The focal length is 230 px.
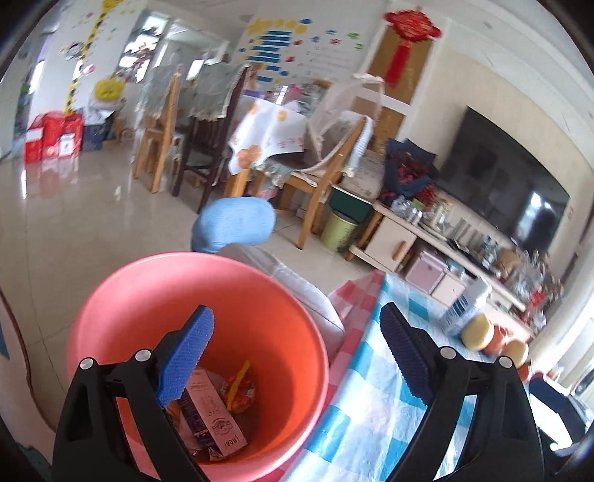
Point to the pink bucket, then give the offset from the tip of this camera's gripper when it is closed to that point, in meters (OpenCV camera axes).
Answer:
[123, 297], offset (-0.168, 0.015, 0.037)

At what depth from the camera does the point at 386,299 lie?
0.41m

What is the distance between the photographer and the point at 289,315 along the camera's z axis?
0.23 meters

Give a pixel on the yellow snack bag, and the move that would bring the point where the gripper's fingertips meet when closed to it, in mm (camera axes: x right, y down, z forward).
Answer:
[238,389], offset (-84, 168, 136)

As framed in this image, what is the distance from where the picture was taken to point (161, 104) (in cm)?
105.3

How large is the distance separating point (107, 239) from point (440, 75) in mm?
2435

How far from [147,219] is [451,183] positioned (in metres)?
2.01

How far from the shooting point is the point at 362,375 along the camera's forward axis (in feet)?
0.75

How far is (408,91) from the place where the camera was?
1298 mm

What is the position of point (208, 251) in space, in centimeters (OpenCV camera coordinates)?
(-18.3, 1.3, 44.2)

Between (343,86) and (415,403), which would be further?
(343,86)

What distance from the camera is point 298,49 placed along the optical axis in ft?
5.11

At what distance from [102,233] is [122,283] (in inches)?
42.64

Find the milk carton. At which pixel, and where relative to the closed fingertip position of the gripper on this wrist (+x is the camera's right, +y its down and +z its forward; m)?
(214,415), offset (-0.102, 0.171, 0.074)

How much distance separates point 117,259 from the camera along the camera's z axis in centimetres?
77.4

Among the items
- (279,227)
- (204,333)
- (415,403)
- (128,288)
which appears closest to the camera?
(204,333)

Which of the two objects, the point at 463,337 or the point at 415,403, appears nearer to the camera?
the point at 415,403

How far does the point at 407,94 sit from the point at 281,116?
1.04m

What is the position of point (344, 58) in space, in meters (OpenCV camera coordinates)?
(0.393, -1.597, 1.428)

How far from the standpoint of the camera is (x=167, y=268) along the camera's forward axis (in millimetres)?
213
